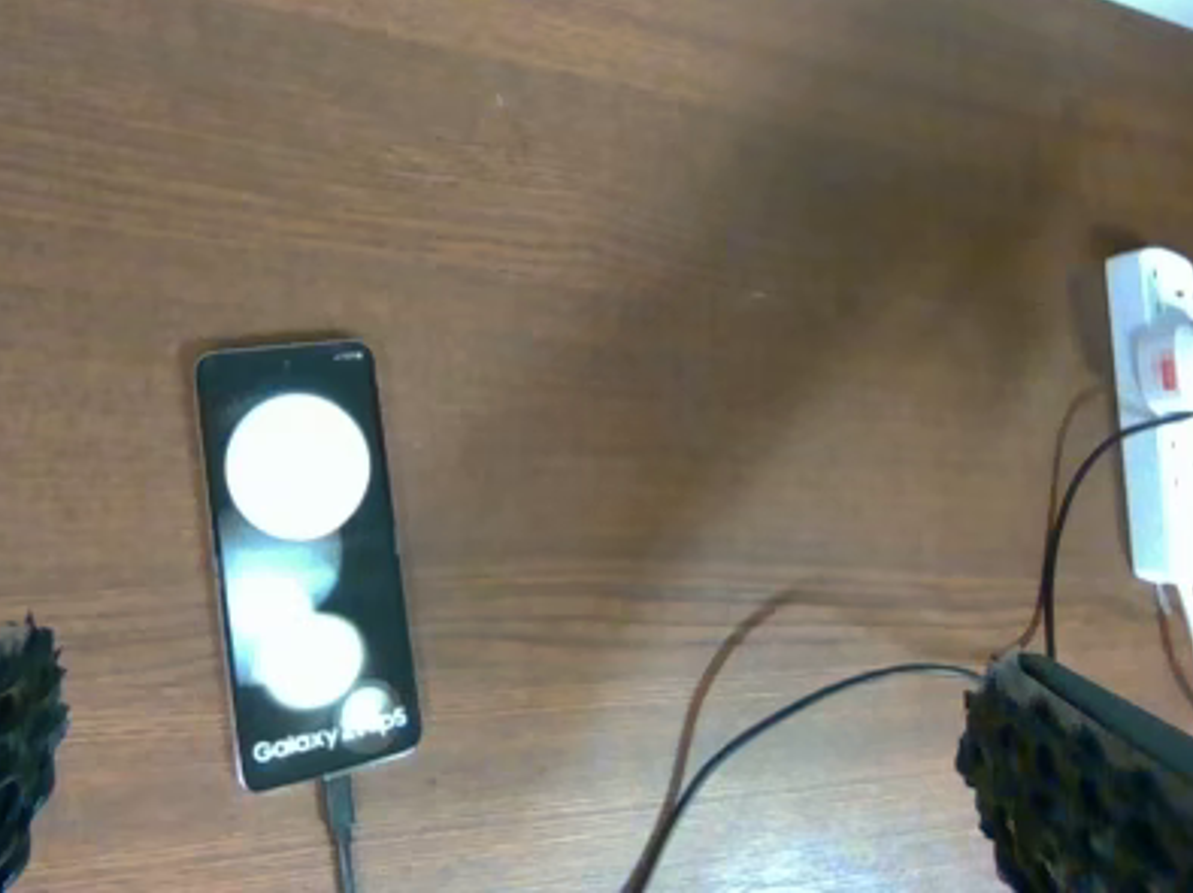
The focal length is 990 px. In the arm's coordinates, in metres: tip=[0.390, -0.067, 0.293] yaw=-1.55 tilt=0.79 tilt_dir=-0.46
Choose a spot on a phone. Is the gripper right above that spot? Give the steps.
Phone: at (286, 395)
Going straight down, the gripper lands at: (185, 602)
Offset right in the picture ≈ 0.031 m
Offset up in the picture ≈ 0.080 m
Picture right, in the arm's axes = (cos(yaw), sin(yaw)) = (cos(-1.55), sin(-1.55)) = (0.021, -1.000)
Picture up, in the arm's axes = (-sin(yaw), cos(yaw)) = (1.000, 0.021)
Move = offset right * picture right + offset up * picture up = 0.031 * (0.021, -1.000) + 0.080 * (1.000, 0.021) = (0.081, -0.029) m
New position = tip + move = (0.390, -0.067) + (0.081, -0.029) = (0.471, -0.096) m
Length of the move = sqrt(0.081^2 + (-0.029)^2) = 0.086 m
Lined up (within 0.02 m)? 0.086 >= 0.02, so no
